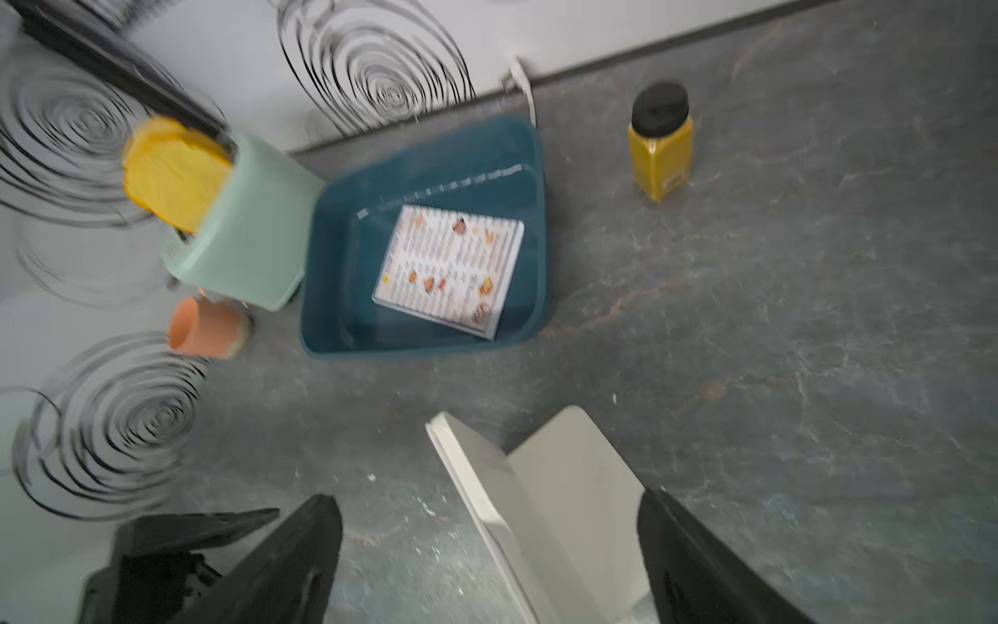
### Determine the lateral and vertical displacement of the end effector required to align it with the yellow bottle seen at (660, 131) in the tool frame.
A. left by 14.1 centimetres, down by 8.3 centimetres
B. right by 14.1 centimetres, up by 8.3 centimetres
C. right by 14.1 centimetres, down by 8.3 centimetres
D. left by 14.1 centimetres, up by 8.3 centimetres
B.

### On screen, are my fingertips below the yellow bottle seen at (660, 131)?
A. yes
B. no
A.

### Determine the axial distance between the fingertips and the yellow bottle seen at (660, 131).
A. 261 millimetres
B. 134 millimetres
A.

